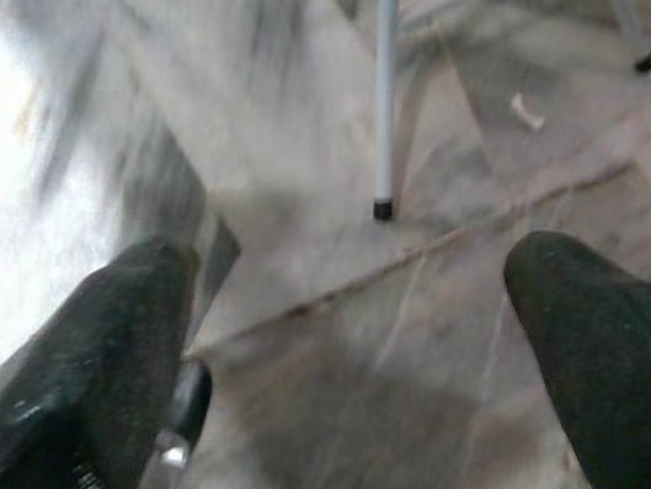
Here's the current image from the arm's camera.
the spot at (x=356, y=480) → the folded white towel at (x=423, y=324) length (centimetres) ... No folded white towel in view.
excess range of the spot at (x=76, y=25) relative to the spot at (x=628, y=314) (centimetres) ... 62.1
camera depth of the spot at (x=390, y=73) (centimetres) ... 64.9
